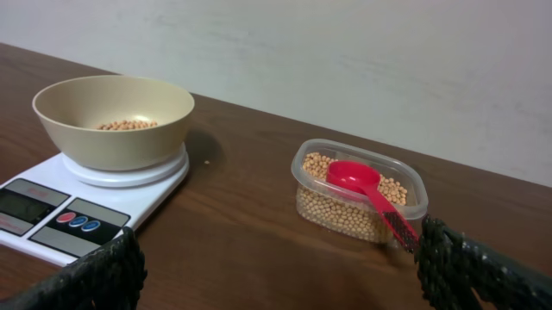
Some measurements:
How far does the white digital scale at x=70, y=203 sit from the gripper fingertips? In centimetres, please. 28.4
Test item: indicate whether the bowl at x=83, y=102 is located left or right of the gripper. left
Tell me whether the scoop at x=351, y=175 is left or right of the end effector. right
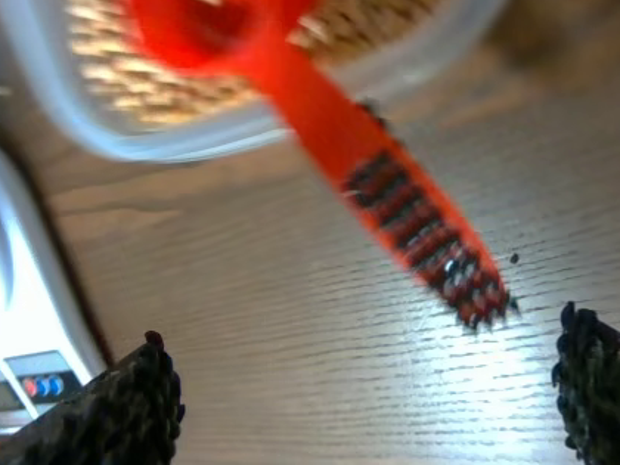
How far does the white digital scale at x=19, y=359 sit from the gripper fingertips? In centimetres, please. 30.4
